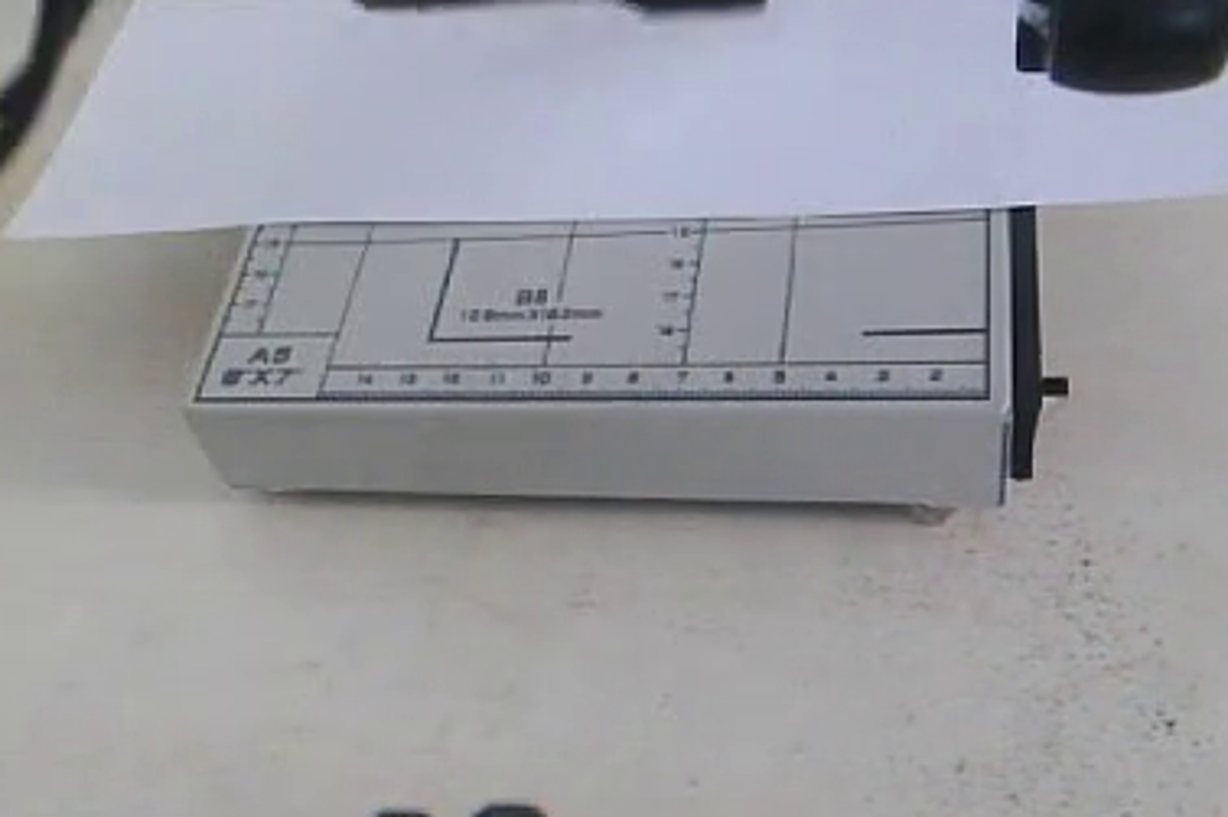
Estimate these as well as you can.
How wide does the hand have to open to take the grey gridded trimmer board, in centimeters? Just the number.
6.2

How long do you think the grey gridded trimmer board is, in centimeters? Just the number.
17.6

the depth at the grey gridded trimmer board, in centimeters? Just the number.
34.3

